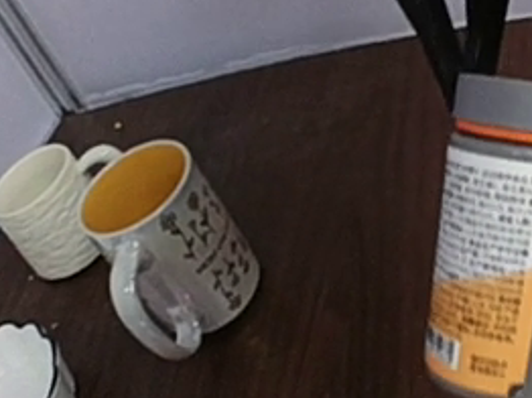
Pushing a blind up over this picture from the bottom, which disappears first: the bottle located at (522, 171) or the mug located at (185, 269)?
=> the mug
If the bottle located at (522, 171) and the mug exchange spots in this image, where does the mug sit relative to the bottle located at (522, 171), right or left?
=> right
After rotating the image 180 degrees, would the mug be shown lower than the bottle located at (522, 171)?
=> no
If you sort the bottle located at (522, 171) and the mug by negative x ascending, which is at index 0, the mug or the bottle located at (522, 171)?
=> the bottle
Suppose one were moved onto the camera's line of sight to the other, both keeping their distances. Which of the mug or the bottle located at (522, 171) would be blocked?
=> the mug
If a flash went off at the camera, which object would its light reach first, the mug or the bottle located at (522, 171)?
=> the bottle
